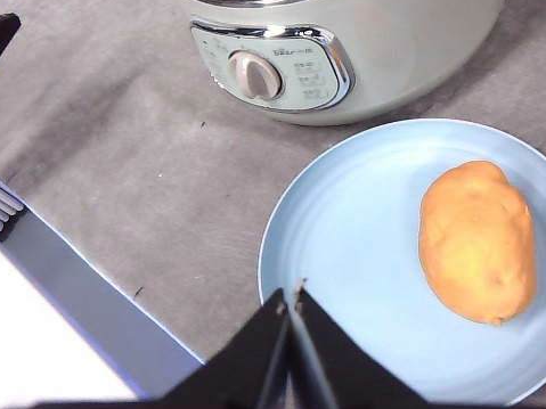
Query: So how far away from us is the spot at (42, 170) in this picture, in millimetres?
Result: Approx. 512 mm
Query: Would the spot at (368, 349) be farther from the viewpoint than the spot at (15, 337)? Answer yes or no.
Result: No
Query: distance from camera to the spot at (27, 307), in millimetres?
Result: Approx. 426 mm
